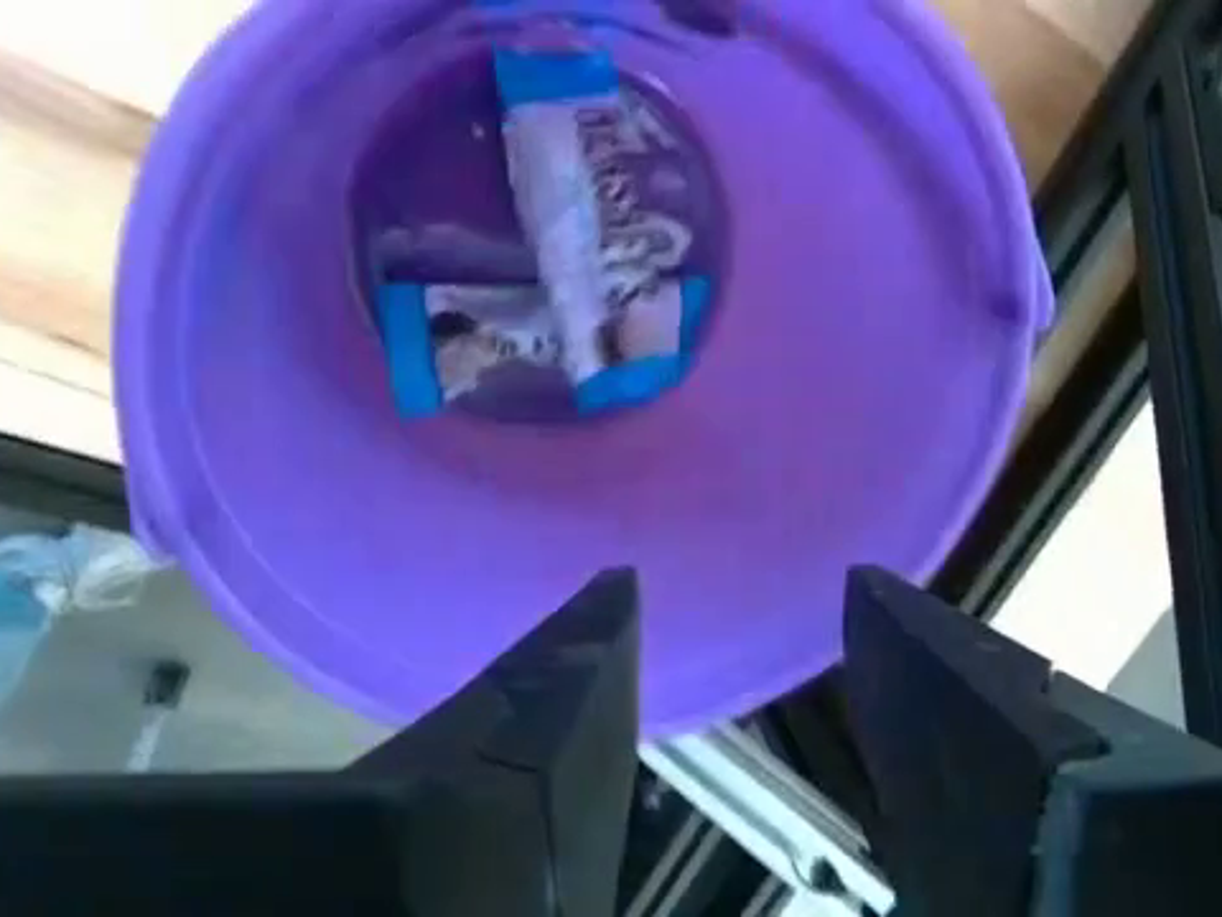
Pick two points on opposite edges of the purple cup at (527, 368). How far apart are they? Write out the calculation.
Physical size ≈ 14.6 cm
Endpoints: (115, 368), (1027, 368)
Size in pixels = 1027 − 115 = 912 px
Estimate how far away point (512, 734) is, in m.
0.063
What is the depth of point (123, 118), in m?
0.194
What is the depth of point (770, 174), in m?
0.208
